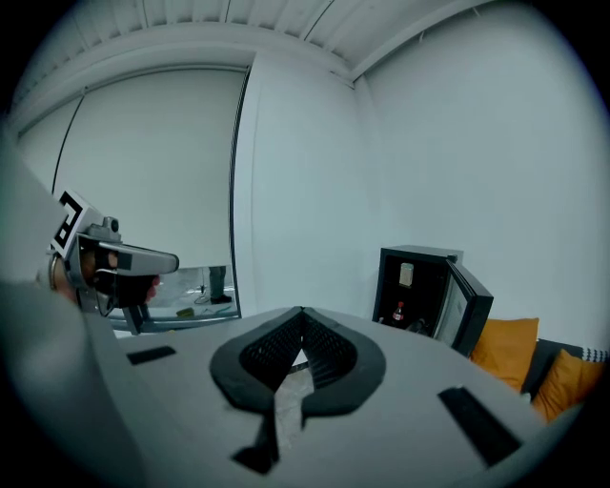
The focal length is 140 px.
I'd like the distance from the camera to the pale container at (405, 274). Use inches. Roughly 24.6 inches.
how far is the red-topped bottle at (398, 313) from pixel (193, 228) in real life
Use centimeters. Roughly 131.2 centimeters.
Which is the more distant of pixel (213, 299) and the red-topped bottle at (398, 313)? Pixel (213, 299).
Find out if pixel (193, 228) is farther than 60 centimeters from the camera Yes.
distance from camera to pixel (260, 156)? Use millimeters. Roughly 761 millimeters.
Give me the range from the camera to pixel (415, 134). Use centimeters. Roughly 73.3 centimeters.
